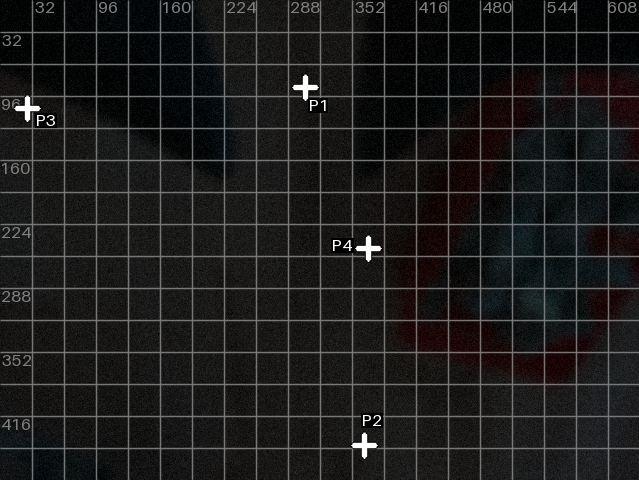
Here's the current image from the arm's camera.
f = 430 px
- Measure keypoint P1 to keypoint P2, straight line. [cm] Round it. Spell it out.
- Twenty-five centimetres.
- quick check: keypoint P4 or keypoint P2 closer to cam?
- Keypoint P4.
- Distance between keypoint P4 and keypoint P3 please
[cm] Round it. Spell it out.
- Nineteen centimetres.
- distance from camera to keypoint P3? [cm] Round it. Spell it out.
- Twenty centimetres.
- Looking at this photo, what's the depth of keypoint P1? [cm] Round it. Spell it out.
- Twenty-two centimetres.
